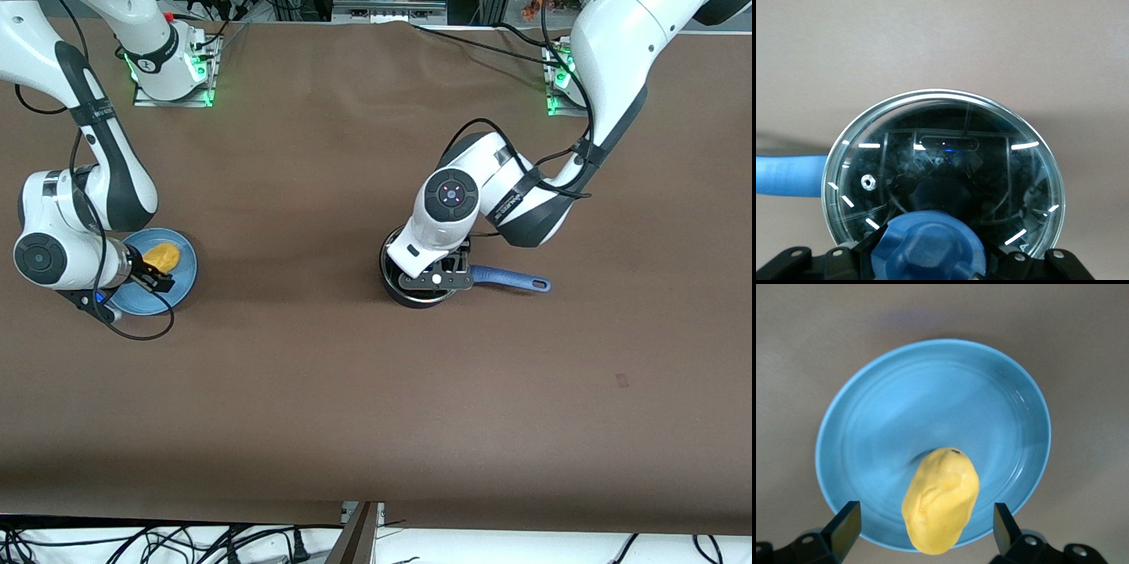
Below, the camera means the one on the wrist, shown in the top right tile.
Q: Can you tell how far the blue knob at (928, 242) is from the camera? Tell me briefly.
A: From the lens, the blue knob at (928, 242) is about 115 mm away.
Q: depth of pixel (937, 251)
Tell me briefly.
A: The depth of pixel (937, 251) is 113 mm.
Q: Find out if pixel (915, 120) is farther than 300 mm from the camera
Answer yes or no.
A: No.
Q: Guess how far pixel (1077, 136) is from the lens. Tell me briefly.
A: Pixel (1077, 136) is at a depth of 252 mm.
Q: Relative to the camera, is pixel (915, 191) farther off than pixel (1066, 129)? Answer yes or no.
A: No.
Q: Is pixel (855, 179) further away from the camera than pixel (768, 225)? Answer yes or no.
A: No.
